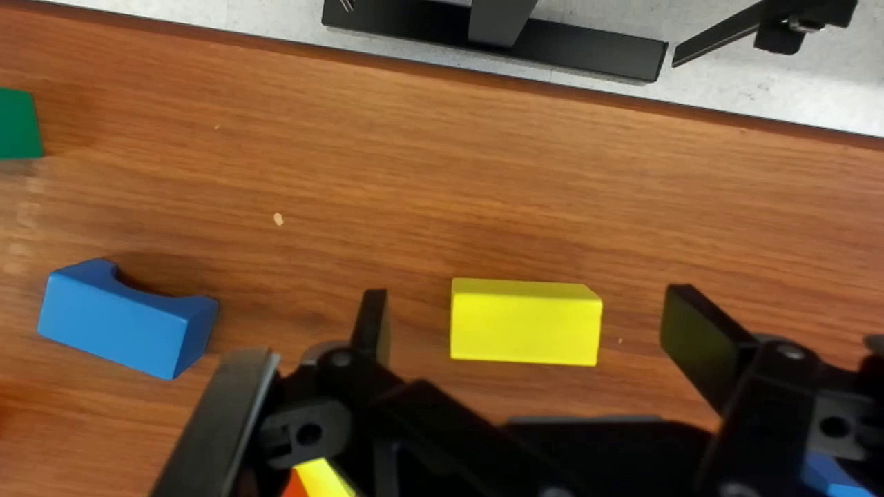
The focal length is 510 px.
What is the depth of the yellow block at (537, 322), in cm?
16.9
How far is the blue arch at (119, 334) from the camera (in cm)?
22.8
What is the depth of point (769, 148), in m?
0.22
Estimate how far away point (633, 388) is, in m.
0.24
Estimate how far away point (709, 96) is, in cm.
96.5
